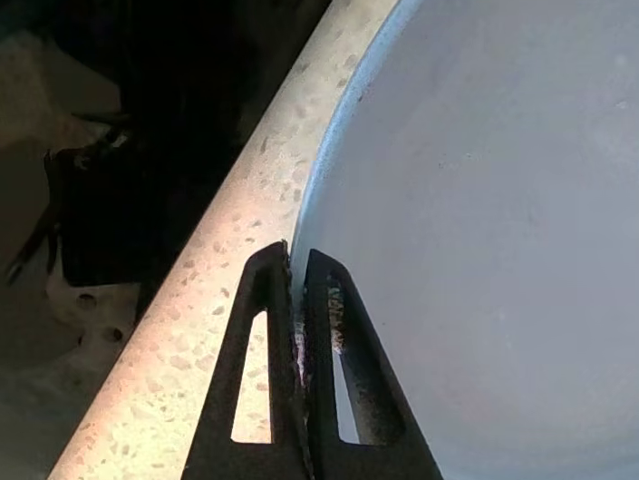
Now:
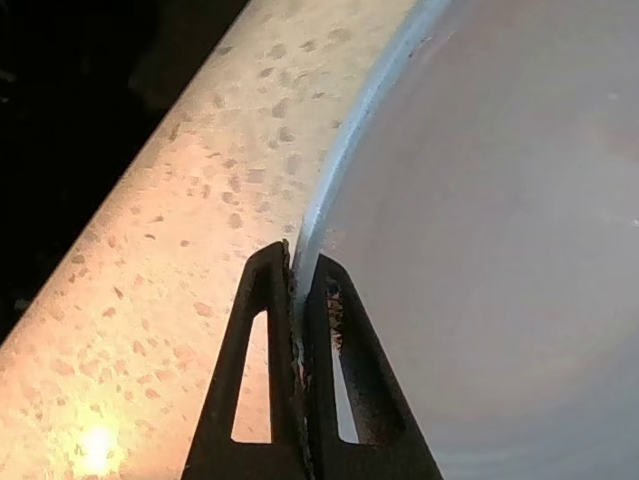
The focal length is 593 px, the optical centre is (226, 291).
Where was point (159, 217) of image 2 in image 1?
[257, 221]
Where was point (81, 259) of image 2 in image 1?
[191, 263]
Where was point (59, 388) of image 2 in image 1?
[179, 382]
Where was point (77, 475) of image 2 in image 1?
hidden
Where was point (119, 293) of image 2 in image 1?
[226, 293]
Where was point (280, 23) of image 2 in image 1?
[353, 34]
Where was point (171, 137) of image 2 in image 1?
[262, 149]
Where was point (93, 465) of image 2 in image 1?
hidden
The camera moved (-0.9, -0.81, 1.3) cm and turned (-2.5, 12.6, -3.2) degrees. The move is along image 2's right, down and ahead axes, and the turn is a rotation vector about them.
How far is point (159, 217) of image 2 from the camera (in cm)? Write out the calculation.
In image 1: (257, 221)
Lens distortion: small
With the camera's turn undone = (257, 221) rotated by (2.5, -12.6, 3.2) degrees = (130, 192)
Parallax in x = 130 - 159 = -29 px
Pixels from centre = 130 - 226 = -96 px
Depth = (focal length * move right - pixels from centre * move ahead) / parallax = (593 * (-0.9) - (-96) * 1.3) / (-29) = (-533.7 - (-124.8)) / (-29) = -408.9 / (-29) = 14.1 cm
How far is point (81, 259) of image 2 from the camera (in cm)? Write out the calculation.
In image 1: (191, 263)
Lens distortion: small
With the camera's turn undone = (191, 263) rotated by (2.5, -12.6, 3.2) degrees = (58, 230)
Parallax in y = 230 - 259 = -29 px
Pixels from centre = 230 - 291 = -61 px
Depth = (focal length * move down - pixels from centre * move ahead) / parallax = (593 * (-0.81) - (-61) * 1.3) / (-29) = (-480.33 - (-79.3)) / (-29) = -401.03 / (-29) = 13.8 cm
